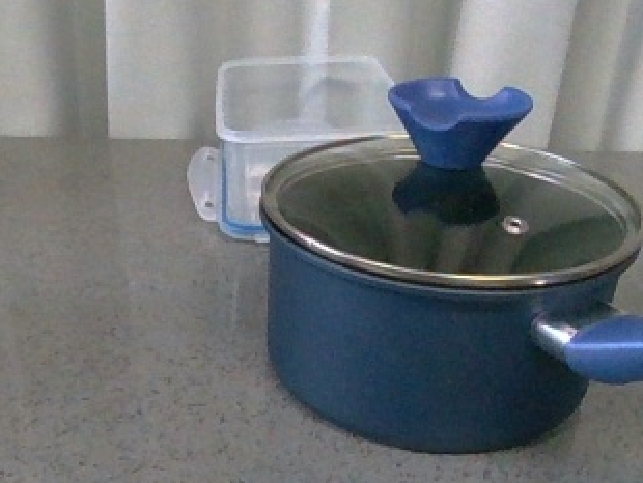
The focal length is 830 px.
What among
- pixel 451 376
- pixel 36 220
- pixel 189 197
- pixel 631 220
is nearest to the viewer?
pixel 451 376

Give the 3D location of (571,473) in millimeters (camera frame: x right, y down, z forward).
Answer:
(106, 100, 356)

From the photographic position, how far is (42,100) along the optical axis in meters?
0.750

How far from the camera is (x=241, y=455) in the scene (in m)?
0.352

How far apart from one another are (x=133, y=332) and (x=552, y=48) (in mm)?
455

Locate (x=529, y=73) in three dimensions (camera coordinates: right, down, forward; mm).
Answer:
(171, -138, 732)

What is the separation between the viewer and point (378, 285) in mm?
327

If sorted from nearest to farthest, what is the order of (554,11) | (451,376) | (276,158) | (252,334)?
(451,376) → (252,334) → (276,158) → (554,11)

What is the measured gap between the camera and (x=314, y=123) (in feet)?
2.459

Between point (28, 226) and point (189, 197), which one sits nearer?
point (28, 226)

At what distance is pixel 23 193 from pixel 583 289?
1.437 feet

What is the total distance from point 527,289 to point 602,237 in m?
0.056

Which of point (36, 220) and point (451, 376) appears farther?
point (36, 220)

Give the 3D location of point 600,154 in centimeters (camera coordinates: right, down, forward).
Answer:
(24.2, -7.4, 76.6)

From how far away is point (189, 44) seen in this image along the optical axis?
72.5cm

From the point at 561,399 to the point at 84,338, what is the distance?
242 mm

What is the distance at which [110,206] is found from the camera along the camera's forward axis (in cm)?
60.3

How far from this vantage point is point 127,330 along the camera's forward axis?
443 mm

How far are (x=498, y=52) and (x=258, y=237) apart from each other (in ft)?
0.969

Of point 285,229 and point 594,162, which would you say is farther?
point 594,162

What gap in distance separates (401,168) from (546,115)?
14.84 inches

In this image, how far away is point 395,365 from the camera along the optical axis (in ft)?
1.127

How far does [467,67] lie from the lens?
741 millimetres
